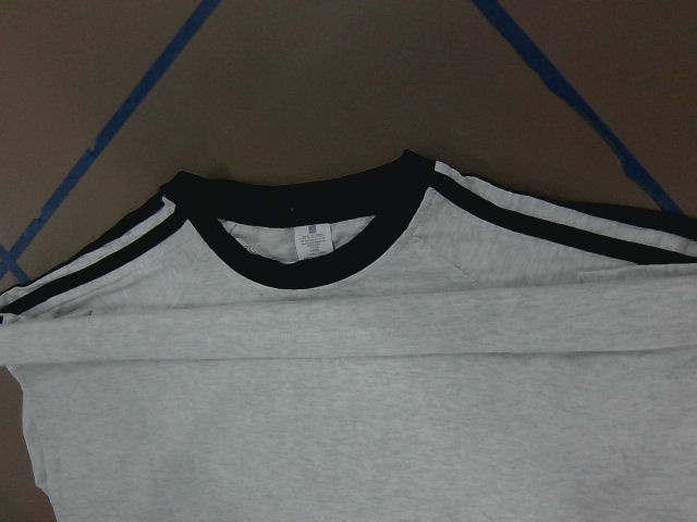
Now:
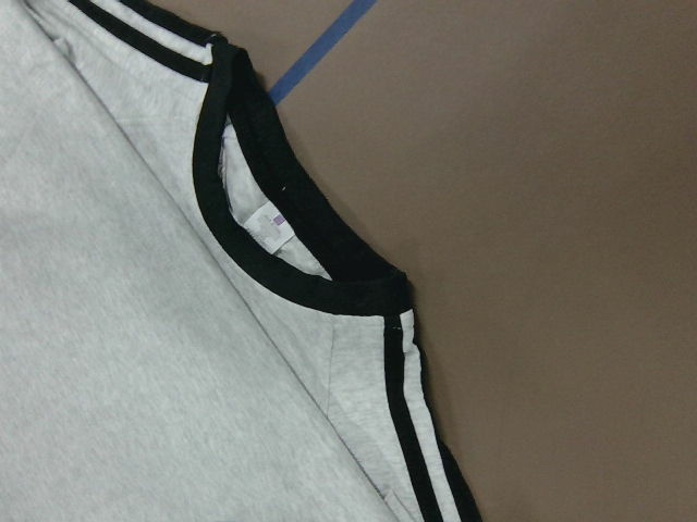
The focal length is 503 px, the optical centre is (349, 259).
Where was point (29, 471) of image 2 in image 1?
out of view
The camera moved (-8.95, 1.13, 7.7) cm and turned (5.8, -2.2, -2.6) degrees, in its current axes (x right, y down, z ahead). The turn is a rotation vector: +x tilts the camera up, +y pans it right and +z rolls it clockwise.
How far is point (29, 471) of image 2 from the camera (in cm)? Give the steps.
Match in image 1: out of view, so can't triangulate
Estimated depth ~ 37.6 cm
